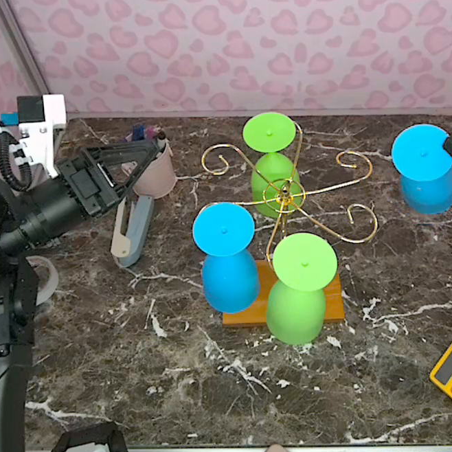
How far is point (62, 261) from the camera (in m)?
0.987
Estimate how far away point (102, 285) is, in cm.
96.0
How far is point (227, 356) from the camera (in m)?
0.871
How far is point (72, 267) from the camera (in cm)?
98.2
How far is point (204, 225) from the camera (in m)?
0.632
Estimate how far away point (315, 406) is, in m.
0.822
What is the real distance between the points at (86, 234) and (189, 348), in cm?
32.2
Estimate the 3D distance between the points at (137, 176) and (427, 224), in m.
0.682
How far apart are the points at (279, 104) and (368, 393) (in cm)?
67.3
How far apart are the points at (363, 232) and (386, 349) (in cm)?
23.0
